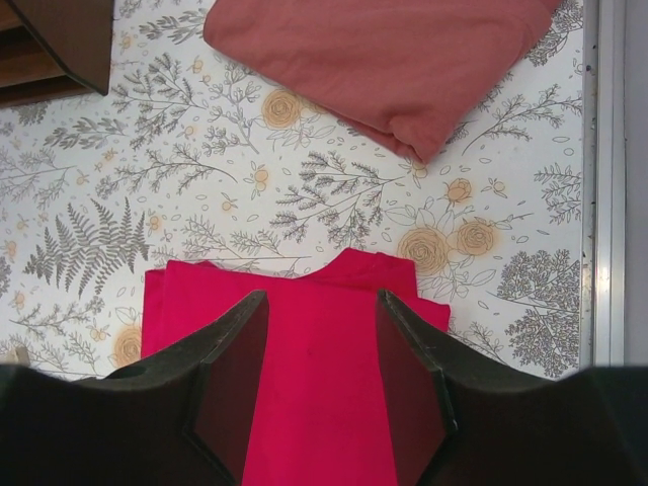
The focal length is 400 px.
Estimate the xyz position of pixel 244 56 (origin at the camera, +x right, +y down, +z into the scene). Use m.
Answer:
(-0.072, -0.173, 0.358)

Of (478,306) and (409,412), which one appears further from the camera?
(478,306)

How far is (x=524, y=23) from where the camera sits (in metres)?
0.292

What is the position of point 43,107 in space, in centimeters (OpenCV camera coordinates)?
(-31.7, -15.7, 44.3)

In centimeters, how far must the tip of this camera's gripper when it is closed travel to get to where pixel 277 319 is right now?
17.7

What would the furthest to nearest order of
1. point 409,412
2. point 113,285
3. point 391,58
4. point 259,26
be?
1. point 113,285
2. point 259,26
3. point 391,58
4. point 409,412

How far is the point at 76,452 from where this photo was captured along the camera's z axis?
1.63 inches

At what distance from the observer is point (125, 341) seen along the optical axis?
373 mm

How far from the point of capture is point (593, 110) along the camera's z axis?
0.298m

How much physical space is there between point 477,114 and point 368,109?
0.088 meters

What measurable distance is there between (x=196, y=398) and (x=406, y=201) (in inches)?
10.83

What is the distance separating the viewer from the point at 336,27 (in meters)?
0.327

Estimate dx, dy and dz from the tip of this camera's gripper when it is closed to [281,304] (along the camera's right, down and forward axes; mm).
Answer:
(-33, 26, 170)

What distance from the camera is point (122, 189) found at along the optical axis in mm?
398

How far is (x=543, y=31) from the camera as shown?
0.300 metres

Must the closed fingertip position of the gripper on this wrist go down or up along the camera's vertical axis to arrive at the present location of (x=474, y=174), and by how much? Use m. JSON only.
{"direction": "up", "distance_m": 0.076}

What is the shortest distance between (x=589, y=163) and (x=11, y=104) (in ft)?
1.930

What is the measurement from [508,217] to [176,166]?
0.300 meters

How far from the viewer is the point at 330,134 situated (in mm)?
347

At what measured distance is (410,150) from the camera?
30.9 cm

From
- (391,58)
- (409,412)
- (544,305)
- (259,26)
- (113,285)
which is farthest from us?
(113,285)

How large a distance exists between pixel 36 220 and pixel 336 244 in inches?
13.10

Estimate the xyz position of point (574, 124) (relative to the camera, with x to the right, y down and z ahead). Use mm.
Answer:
(188, -93, 296)

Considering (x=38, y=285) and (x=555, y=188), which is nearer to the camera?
(x=555, y=188)

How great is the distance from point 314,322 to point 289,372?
44mm

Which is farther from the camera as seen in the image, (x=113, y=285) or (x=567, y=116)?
(x=113, y=285)

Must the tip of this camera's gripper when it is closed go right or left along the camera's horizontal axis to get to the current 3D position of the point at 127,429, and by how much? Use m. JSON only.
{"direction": "left", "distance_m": 0.024}
